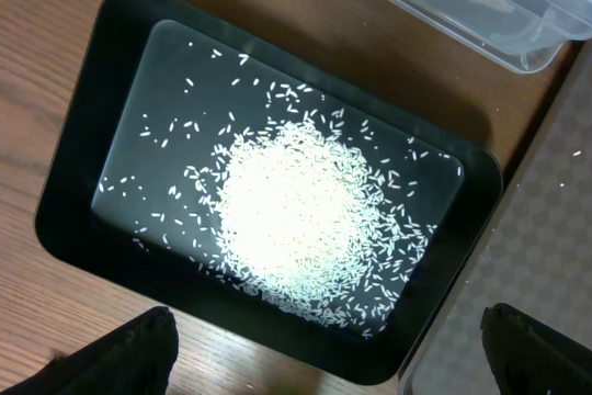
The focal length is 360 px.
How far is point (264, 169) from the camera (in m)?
0.262
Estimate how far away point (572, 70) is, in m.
0.247
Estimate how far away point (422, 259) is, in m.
0.278
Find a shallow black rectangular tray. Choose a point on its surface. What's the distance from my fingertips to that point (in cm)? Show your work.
Where the fingertips would meet: at (323, 324), depth ≈ 9.5 cm
Shallow black rectangular tray: at (77, 239), depth ≈ 25.9 cm
Forward = object depth − fingertip depth = 25.9 − 9.5 = 16.4 cm
Right of the fingertips ≈ -18.3 cm
Down from the fingertips ≈ -0.3 cm
Straight-line distance = √(forward² + right² + down²) = √(16.4² + (-18.3)² + (-0.3)²) = 24.6 cm
